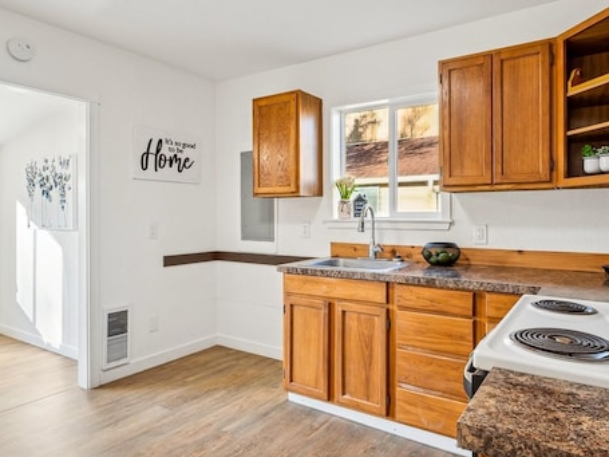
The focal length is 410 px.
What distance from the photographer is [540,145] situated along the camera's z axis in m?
2.12

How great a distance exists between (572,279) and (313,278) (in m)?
1.46

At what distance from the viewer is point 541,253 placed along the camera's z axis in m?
2.38

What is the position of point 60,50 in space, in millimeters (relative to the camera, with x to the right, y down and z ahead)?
(-1663, -1230, 2905)

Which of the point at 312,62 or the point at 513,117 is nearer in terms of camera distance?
the point at 513,117

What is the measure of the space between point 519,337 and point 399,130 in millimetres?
2220

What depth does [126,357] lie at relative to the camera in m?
3.35

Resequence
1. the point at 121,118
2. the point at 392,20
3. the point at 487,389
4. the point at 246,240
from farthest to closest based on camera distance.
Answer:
the point at 246,240
the point at 121,118
the point at 392,20
the point at 487,389

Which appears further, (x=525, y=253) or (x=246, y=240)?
(x=246, y=240)

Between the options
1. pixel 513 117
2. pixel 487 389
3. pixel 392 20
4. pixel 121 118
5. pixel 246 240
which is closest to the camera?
pixel 487 389

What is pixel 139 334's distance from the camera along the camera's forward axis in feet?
11.3

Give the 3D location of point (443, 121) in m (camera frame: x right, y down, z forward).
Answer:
(0.87, -0.67, 2.45)

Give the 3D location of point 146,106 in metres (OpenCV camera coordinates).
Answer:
(-1.29, -1.01, 3.45)

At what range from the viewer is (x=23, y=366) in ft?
11.9

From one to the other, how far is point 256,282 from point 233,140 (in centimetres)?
135

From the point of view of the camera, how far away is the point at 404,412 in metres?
2.28

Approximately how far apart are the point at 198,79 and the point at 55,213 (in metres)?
1.77

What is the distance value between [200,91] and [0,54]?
1.55 meters

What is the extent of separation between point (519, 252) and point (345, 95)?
1.73 meters

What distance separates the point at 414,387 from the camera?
88.3 inches

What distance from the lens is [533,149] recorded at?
2145mm

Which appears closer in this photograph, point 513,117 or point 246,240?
point 513,117

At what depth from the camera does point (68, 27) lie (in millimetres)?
2879
